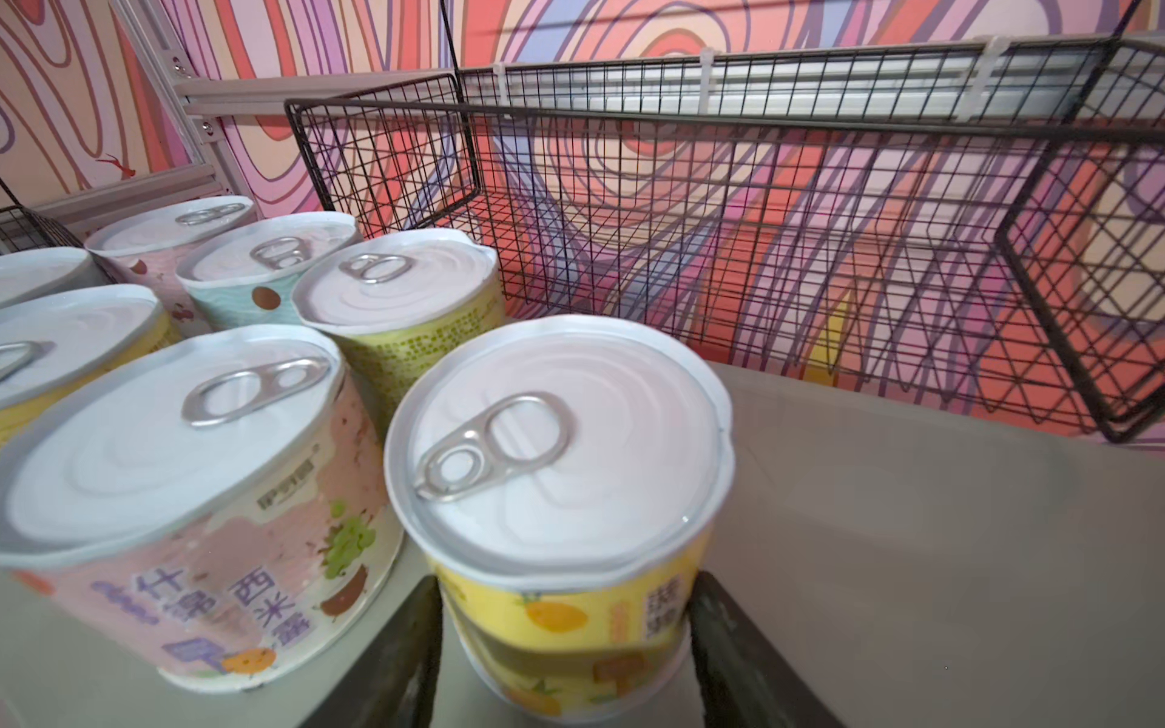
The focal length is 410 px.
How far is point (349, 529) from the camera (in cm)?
11.4
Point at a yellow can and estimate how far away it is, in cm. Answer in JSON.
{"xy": [127, 316], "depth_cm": 14.6}
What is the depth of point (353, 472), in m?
0.114
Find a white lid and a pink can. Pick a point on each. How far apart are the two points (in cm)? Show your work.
White lid: pixel (576, 524), depth ≈ 7.3 cm
Pink can: pixel (143, 246), depth ≈ 19.6 cm
Difference across the image ≈ 21.8 cm
Depth difference = 19.6 − 7.3 = 12.3 cm
Distance = √(difference across the image² + depth difference²) = √(21.8² + 12.3²) = 25.0 cm
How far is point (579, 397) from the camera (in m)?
0.097
